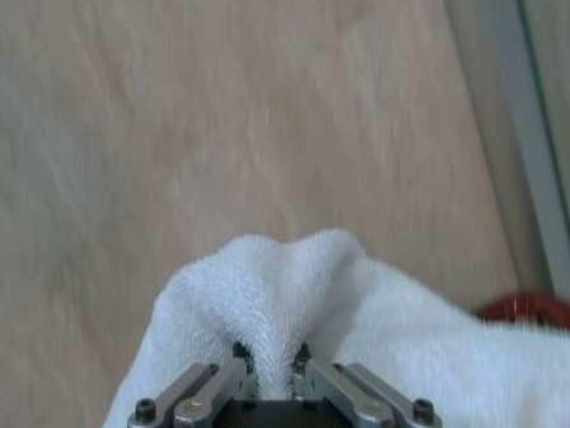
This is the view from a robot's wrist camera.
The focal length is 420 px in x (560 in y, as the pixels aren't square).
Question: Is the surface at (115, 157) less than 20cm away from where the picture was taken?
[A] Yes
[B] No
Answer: [B] No

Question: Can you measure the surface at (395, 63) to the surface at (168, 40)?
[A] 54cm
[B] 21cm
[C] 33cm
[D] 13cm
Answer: [B] 21cm

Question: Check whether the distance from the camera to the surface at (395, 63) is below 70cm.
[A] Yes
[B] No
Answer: [A] Yes

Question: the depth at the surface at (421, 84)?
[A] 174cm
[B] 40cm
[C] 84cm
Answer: [B] 40cm

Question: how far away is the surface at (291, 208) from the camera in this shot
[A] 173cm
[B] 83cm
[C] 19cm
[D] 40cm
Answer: [D] 40cm

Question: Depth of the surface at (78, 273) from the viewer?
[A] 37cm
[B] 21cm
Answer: [A] 37cm

